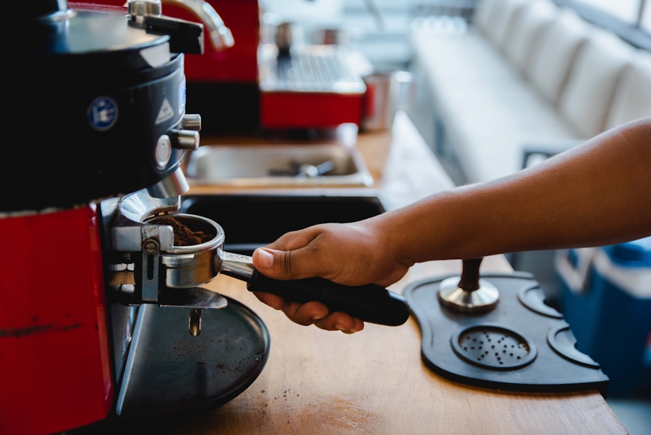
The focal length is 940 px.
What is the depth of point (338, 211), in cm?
110.0
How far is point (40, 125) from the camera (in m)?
0.606
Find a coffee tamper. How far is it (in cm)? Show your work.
Location: (469, 290)
Edge pixels: (439, 286), (498, 294)
Span in the image = √((498 − 439)² + (294 − 286)²) = 60 px
Real span ≈ 5.8 cm
Distance = focal length × real span ÷ span in the image = 940 × 5.8 ÷ 60 = 90.9 cm
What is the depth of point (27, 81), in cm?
59.7
